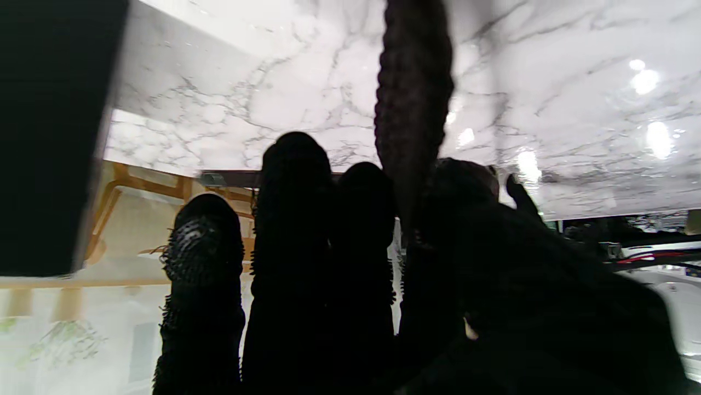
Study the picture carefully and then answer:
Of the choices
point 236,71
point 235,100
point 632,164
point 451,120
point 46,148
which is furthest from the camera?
point 632,164

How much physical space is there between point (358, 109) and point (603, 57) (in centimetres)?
17.4

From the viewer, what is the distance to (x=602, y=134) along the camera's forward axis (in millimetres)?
301

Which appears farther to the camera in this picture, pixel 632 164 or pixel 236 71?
pixel 632 164

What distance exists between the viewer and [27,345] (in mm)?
415

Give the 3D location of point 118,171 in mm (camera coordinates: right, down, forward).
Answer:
(-420, -55, 555)

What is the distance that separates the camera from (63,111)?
13.3 centimetres

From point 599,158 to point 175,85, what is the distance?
46.9 cm

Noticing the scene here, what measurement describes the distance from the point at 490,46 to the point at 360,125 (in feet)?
0.455

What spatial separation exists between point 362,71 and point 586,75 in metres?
0.160

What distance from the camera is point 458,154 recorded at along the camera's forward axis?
36.6 centimetres

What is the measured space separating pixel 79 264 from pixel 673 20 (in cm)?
33.6

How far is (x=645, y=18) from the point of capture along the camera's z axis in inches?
6.33

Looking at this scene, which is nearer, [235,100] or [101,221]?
[235,100]

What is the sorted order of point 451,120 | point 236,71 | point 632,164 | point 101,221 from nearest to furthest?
point 236,71
point 451,120
point 632,164
point 101,221

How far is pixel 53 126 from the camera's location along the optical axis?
13.0 centimetres

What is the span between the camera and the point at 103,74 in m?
0.145

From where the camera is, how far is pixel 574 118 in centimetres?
27.1

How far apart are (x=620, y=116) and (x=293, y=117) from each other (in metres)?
0.296

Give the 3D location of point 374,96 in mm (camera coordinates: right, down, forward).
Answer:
(26, -86, 246)

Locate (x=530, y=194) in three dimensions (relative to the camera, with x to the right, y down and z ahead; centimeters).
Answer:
(34.3, -1.2, 54.4)

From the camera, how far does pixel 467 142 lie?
333 millimetres

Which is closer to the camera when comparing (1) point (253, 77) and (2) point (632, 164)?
(1) point (253, 77)
